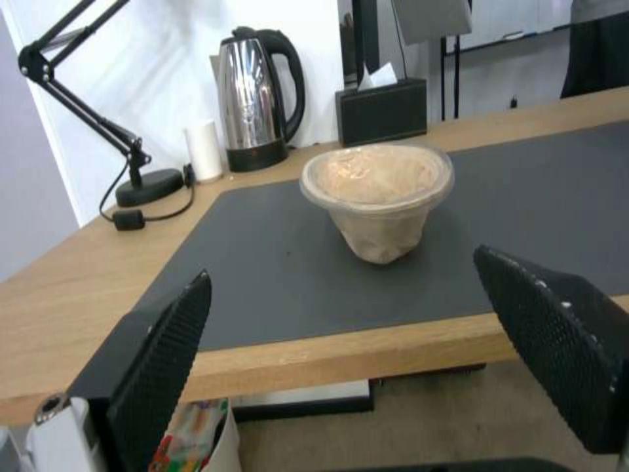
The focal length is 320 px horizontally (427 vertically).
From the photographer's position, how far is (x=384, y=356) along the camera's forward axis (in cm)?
23.0

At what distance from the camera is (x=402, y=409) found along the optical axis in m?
1.215

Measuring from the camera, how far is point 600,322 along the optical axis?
0.244 ft

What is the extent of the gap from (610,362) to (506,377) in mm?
1441

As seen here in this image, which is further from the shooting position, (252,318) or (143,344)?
(252,318)

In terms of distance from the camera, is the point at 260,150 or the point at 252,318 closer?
the point at 252,318

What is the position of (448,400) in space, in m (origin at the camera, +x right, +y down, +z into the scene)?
(0.506, 0.467, 1.220)

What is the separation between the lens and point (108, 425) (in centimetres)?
6.7

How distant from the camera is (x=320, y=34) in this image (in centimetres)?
79.9

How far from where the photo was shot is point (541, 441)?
1.054 metres

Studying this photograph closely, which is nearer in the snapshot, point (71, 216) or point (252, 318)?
point (252, 318)

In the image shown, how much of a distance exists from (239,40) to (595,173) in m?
0.650

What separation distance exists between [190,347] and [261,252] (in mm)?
295

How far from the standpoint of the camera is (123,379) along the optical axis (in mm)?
71

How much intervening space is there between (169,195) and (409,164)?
55.0 centimetres

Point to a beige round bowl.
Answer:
(378, 198)

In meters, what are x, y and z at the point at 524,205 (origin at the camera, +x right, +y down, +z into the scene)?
(0.250, -0.029, 0.383)

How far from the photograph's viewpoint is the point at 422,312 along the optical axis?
0.835 feet
